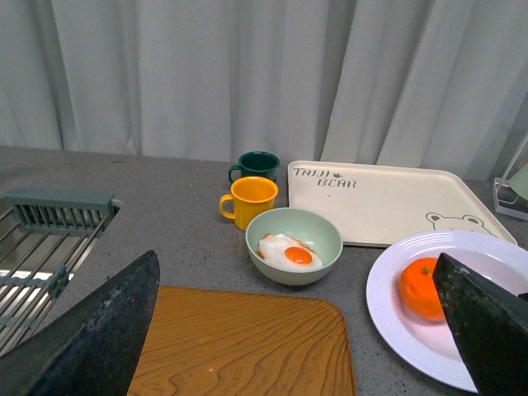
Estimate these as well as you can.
### What move do the gripper fingers need, in their own frame, to reach the plate near 396,326 (centimeters)?
right 14.6 centimeters / down 25.0 centimeters / forward 18.0 centimeters

### What's the horizontal offset of the wooden board near 240,341 from the tool tip in this view (centimeters)?
left 3.5 centimeters

### What three-part shift, in the hand's frame, reaches the orange near 420,287 (centimeters)?
right 18.4 centimeters / down 22.6 centimeters / forward 21.9 centimeters

### Compute the depth of the wooden board near 240,341 in camera coordinates. In centimeters, please.
36.1 centimeters

